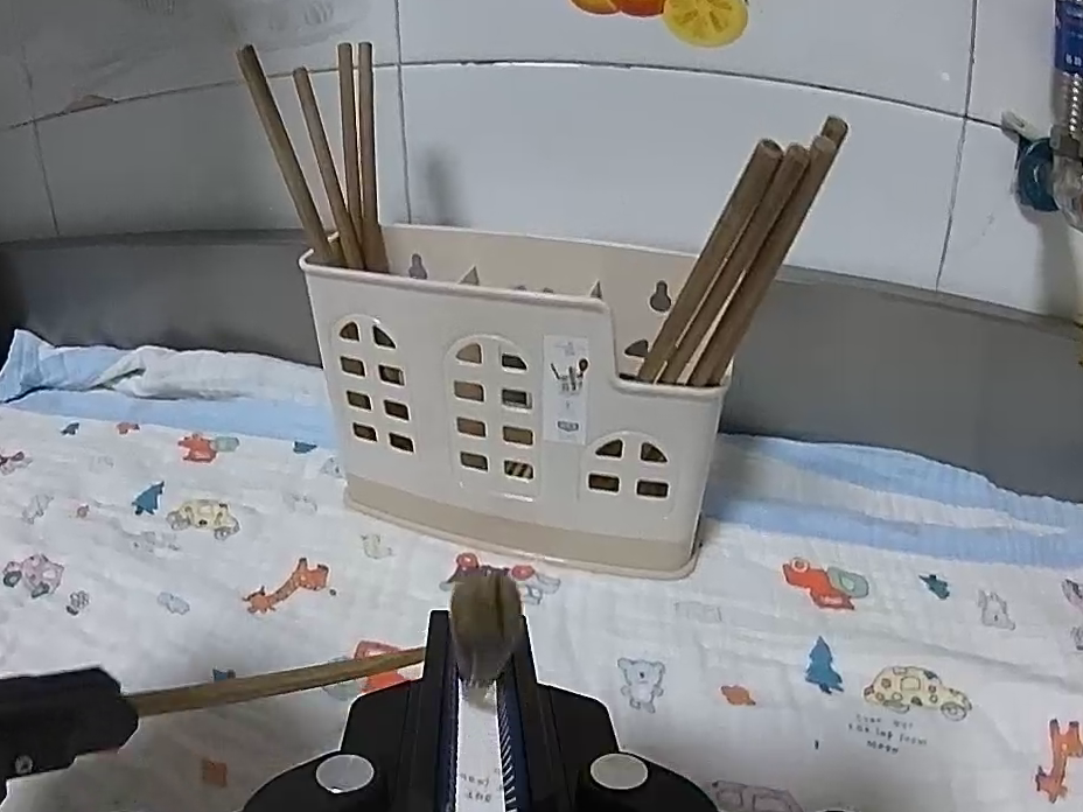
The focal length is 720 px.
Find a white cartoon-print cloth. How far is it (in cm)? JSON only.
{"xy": [1010, 685], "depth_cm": 25.5}
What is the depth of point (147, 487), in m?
0.416
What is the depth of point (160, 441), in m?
0.458
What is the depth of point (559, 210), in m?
0.409
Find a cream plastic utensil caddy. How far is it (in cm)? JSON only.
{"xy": [484, 412], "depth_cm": 31.9}
